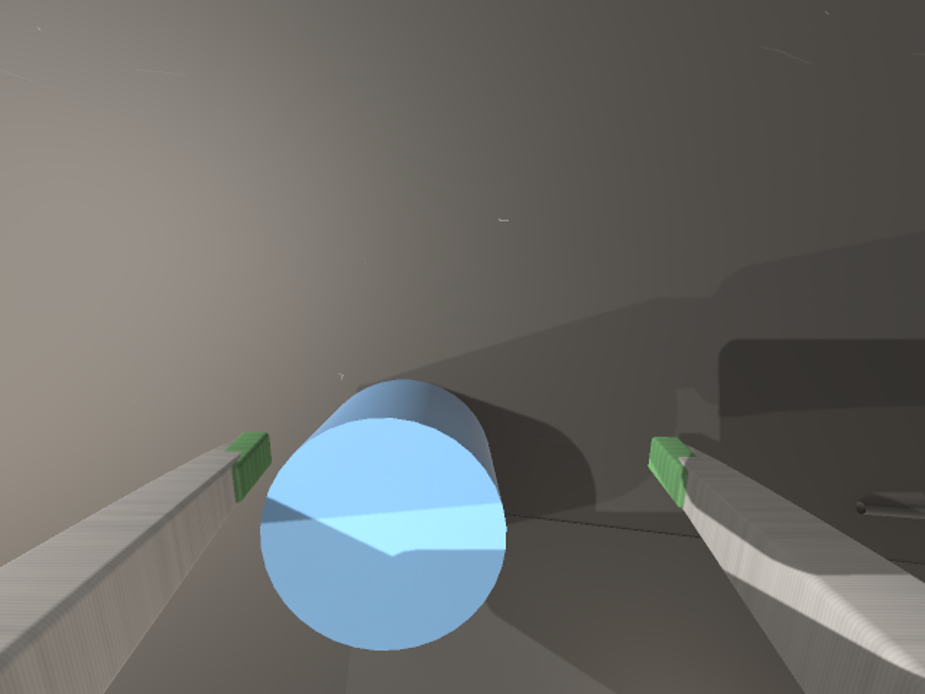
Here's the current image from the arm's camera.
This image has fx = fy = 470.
wrist frame vert delta from the tool axis to the spot at pixel (159, 87): Up: 4in
the cylinder position wrt fingertips: Left: 1in, down: 0in, back: 1in
jaw tip to the spot at pixel (552, 317) distance: 2in
the spot at pixel (159, 87) left-right relation to gripper: Left
move to the spot at pixel (148, 372) in tool frame: Left: 4in, up: 1in, forward: 1in
